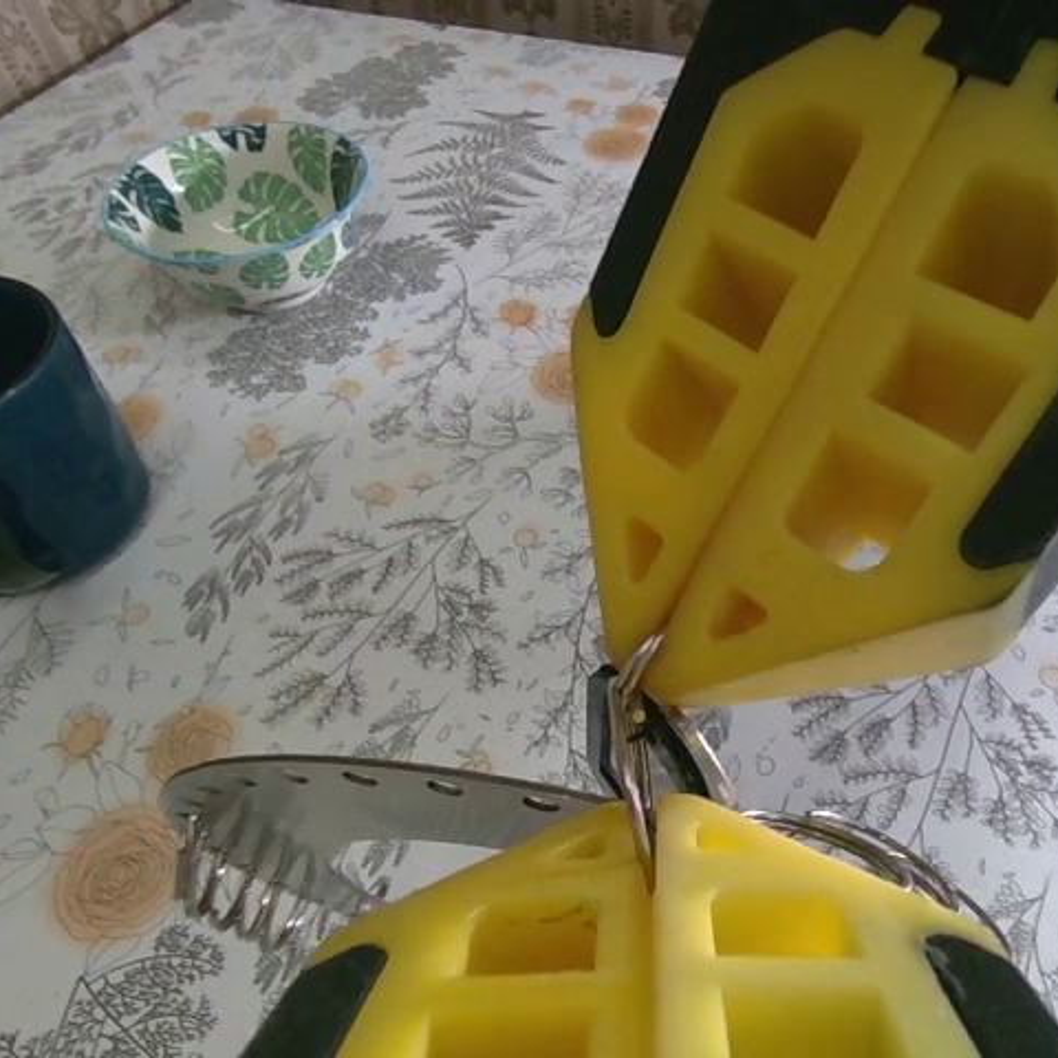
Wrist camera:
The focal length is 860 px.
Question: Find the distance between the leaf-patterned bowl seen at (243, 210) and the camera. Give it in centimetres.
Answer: about 45 cm

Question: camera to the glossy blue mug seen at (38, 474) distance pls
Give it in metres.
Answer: about 0.29 m

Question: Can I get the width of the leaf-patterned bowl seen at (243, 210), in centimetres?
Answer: about 12 cm

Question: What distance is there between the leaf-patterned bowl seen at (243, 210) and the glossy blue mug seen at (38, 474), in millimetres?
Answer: about 222 mm

